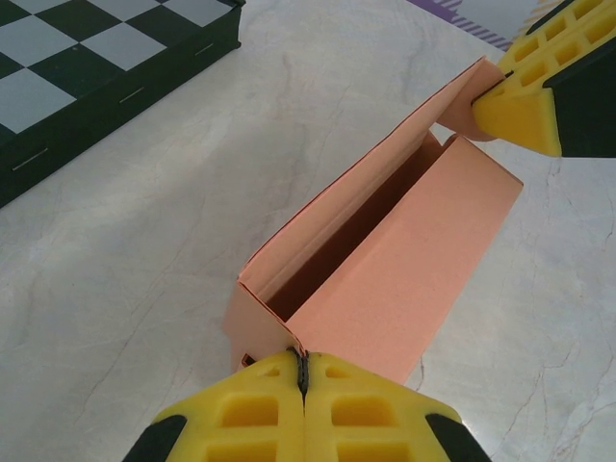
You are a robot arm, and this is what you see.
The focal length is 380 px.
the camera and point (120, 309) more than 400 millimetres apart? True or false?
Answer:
False
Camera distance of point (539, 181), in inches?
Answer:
About 13.9 inches.
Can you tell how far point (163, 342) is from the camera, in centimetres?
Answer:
The camera is 20.1 centimetres from point (163, 342).
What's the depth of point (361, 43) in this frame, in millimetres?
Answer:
It's roughly 411 millimetres from the lens.
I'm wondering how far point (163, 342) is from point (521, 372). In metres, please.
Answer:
Around 0.221 metres, point to point.
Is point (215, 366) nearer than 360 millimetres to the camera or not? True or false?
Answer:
True
